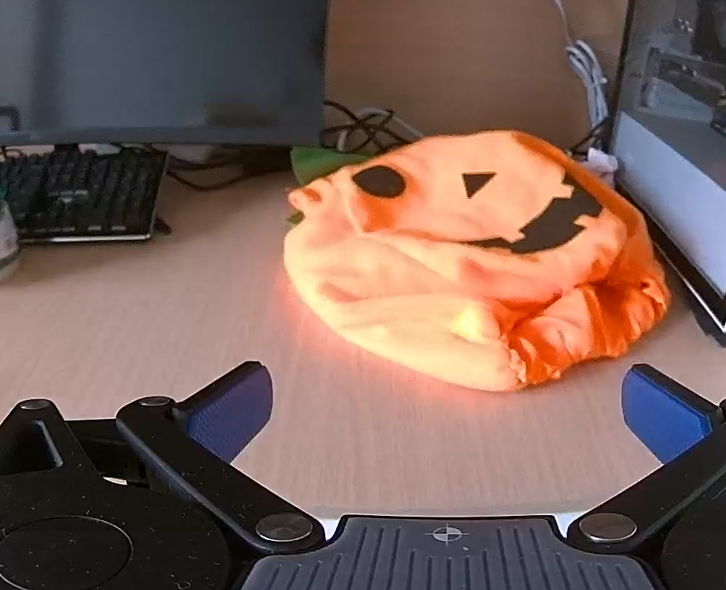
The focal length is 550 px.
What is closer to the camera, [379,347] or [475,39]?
[379,347]

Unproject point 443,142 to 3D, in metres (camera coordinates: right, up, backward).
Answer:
(0.084, 0.163, -0.578)

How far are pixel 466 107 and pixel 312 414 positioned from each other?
514 mm

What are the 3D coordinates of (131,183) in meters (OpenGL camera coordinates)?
(-0.263, 0.118, -0.580)

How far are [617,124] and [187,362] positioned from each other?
0.572 metres

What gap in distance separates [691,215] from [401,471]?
36.2cm

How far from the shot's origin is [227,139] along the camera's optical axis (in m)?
0.571

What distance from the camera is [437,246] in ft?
1.436

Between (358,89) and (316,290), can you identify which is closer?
(316,290)

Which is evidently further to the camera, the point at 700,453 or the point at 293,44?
the point at 293,44

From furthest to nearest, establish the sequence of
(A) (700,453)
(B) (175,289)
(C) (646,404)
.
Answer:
(B) (175,289) → (C) (646,404) → (A) (700,453)

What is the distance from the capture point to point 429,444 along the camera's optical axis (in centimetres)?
35.4

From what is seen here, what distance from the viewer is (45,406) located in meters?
0.090

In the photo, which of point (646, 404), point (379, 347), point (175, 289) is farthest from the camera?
point (175, 289)

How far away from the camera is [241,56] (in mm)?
524

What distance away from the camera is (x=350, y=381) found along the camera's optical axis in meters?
0.403

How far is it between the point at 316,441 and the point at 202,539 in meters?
0.300

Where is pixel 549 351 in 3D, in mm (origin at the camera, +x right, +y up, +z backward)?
(135, -43, -390)

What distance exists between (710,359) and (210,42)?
0.567 metres

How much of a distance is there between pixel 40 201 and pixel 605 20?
74.1 centimetres

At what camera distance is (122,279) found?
499 mm

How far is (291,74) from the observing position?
53.1 centimetres

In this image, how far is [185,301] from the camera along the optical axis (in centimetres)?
47.7
